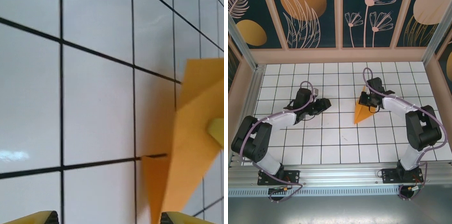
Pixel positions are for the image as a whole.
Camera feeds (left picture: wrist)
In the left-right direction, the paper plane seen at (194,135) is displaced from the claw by 8.4 cm to the right.
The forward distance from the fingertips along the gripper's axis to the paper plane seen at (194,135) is 15.2 cm.
